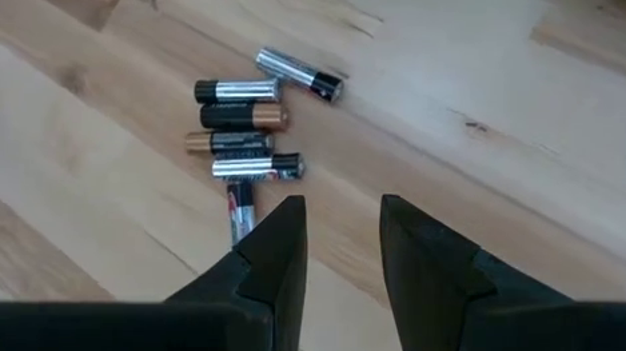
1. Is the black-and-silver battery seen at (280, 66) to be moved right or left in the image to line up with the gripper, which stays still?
right
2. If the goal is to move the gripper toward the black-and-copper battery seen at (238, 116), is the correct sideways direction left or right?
left
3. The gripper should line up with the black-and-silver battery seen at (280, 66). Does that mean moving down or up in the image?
up
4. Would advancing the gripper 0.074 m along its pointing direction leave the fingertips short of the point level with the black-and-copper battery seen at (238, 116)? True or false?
true
